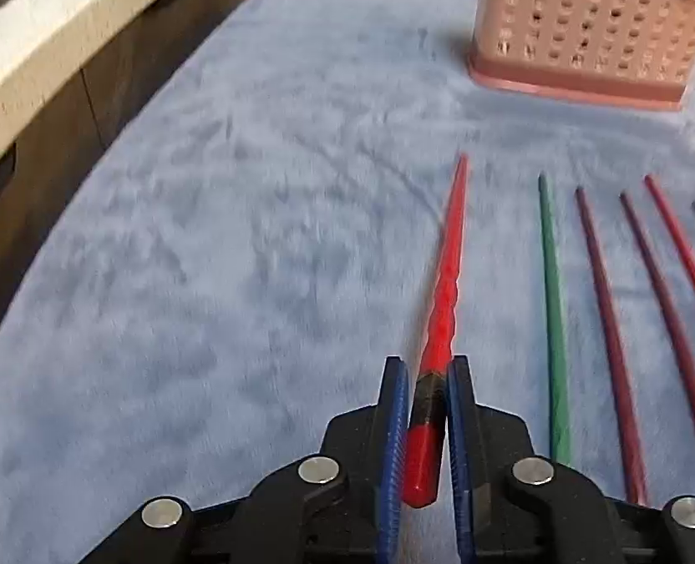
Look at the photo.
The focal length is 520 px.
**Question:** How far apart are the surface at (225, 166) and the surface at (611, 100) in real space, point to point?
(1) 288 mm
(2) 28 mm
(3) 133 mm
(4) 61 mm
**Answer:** 1

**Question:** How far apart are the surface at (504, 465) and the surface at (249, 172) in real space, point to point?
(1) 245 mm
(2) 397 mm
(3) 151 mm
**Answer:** 1

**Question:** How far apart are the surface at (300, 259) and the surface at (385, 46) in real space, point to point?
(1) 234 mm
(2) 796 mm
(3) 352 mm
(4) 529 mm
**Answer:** 1

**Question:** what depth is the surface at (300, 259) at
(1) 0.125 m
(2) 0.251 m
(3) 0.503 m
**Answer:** 2

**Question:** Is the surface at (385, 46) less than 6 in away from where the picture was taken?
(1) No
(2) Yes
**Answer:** 1

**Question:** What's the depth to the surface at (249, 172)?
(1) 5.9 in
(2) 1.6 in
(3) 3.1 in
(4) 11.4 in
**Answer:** 4

